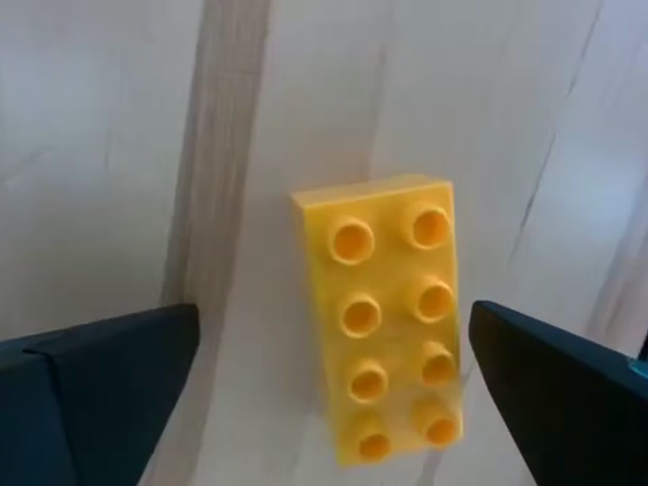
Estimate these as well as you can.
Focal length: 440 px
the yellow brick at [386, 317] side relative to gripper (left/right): right
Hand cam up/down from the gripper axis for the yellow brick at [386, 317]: up
